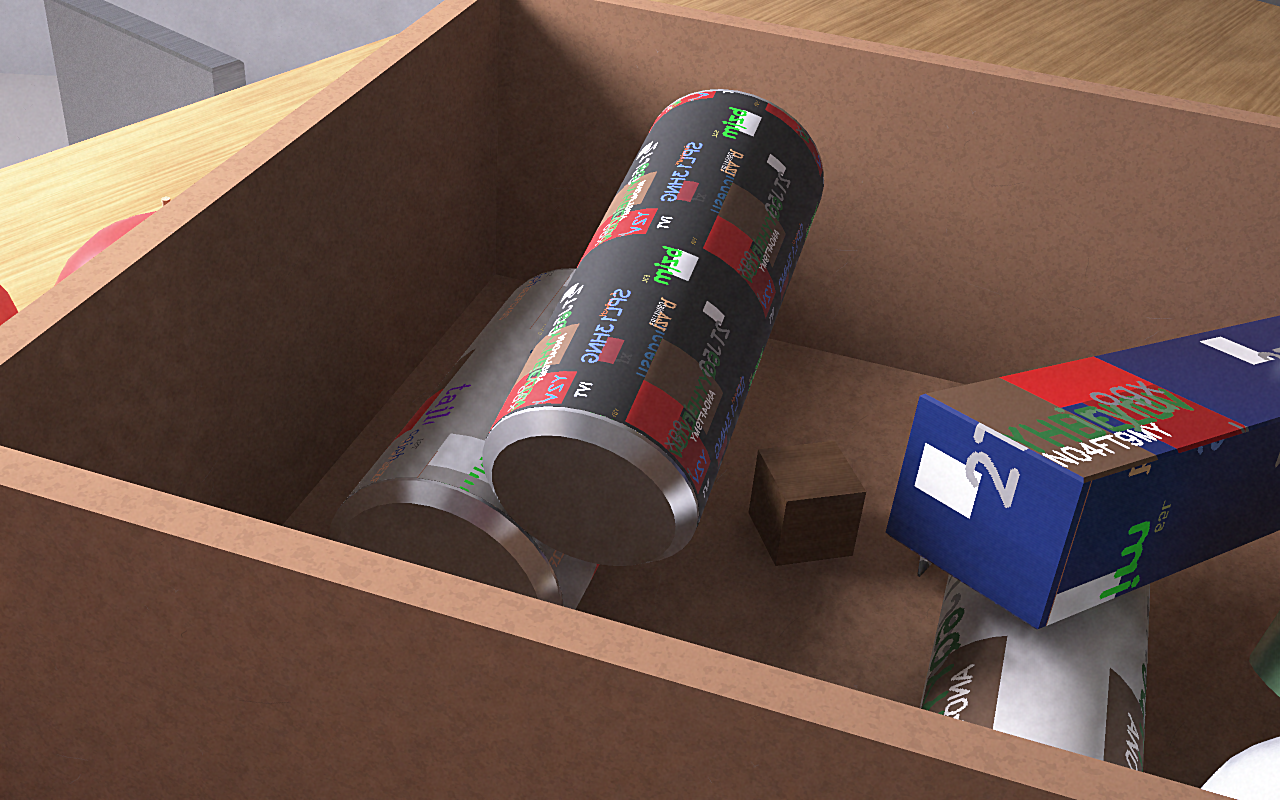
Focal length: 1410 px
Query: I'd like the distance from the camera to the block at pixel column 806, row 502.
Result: around 16.3in
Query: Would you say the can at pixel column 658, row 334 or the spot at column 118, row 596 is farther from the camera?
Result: the can at pixel column 658, row 334
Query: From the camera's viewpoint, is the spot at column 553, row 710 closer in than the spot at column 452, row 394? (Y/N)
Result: Y
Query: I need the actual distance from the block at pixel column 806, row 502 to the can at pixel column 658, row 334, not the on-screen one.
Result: around 4.3in
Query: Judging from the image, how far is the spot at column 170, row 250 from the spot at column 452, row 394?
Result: around 3.3in
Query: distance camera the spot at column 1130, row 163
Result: around 17.9in
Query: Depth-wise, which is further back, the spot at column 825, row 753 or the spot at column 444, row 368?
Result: the spot at column 444, row 368
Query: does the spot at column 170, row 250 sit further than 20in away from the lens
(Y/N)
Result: N
